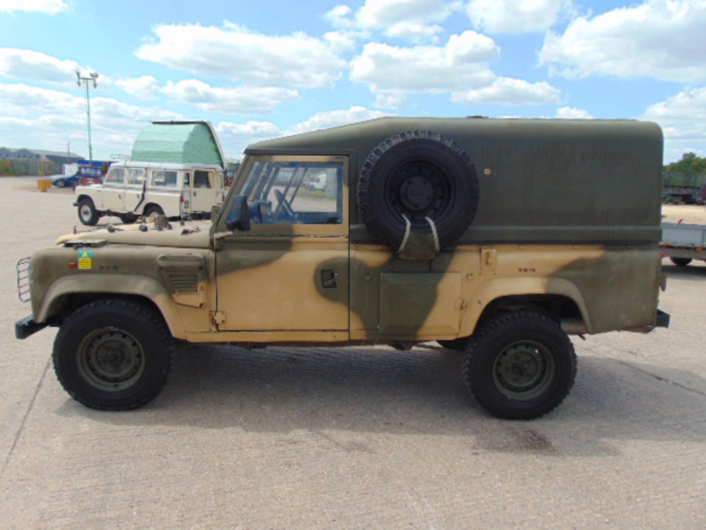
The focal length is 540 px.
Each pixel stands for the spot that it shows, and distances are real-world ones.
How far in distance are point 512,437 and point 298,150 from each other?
2601mm

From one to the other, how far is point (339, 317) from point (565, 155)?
6.79 feet

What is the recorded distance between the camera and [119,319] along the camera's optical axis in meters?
4.07

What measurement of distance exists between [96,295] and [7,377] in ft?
4.53

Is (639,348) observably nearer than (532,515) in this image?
No

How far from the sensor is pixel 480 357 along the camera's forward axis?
4156mm

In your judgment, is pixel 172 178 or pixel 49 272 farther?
pixel 172 178

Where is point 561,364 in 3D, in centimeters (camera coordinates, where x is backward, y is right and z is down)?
(-415, 159, 75)

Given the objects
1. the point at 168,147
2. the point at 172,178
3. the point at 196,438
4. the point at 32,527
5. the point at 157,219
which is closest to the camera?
the point at 32,527

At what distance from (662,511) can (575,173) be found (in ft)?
7.53

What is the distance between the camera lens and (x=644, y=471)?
11.4ft

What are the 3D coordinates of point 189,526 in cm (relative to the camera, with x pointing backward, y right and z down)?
(-283, -85, 136)

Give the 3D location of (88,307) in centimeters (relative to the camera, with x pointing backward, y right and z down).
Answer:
(-410, -199, 32)

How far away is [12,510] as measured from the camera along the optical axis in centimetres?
292

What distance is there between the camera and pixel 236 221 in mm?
3844

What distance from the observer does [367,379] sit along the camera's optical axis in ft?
16.3

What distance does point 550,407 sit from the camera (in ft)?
13.8

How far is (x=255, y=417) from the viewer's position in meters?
4.11

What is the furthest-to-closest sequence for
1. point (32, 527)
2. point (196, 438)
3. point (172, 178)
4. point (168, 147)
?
point (168, 147) → point (172, 178) → point (196, 438) → point (32, 527)

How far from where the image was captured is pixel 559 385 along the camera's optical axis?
4.17 m

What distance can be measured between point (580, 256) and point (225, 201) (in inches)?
106

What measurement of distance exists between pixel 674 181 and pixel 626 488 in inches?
1857

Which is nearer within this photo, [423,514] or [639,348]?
[423,514]
